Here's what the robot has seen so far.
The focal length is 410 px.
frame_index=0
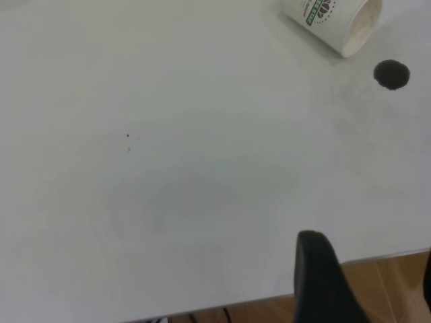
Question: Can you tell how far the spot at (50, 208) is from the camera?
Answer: 517 mm.

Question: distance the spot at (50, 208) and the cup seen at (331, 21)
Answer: 436 mm.

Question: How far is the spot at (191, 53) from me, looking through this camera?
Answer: 616 mm.

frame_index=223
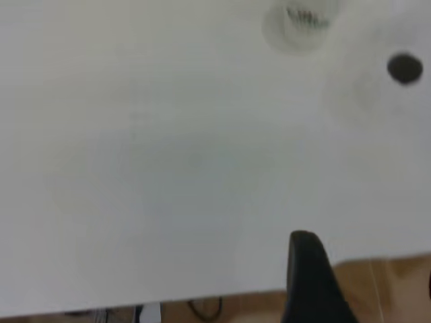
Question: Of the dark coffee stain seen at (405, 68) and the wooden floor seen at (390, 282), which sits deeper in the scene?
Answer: The wooden floor.

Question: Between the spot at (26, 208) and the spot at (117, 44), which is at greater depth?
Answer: The spot at (117, 44).

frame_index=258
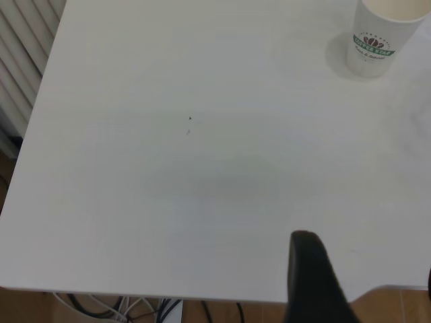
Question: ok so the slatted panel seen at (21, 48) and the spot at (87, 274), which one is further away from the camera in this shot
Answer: The slatted panel seen at (21, 48).

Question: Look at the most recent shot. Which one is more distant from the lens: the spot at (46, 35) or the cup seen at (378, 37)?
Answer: The spot at (46, 35).

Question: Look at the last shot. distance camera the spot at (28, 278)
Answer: 481 mm.

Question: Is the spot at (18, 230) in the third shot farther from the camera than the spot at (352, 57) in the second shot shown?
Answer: No.

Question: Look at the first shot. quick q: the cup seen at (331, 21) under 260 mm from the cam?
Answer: No.

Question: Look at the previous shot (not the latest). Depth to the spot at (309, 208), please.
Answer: 509 mm.

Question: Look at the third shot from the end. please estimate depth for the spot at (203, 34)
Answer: 630 mm.

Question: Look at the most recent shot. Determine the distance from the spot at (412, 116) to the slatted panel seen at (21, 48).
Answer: 728 mm.

